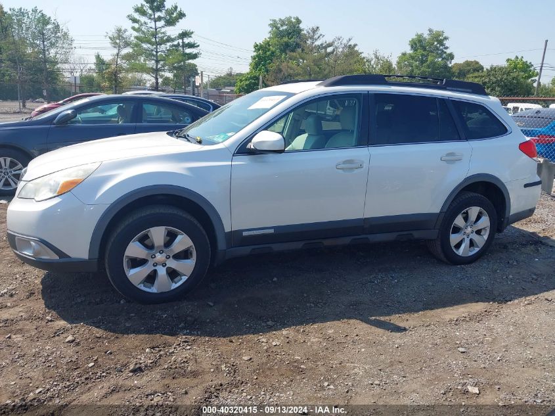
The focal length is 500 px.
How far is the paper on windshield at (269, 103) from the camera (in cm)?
470.7
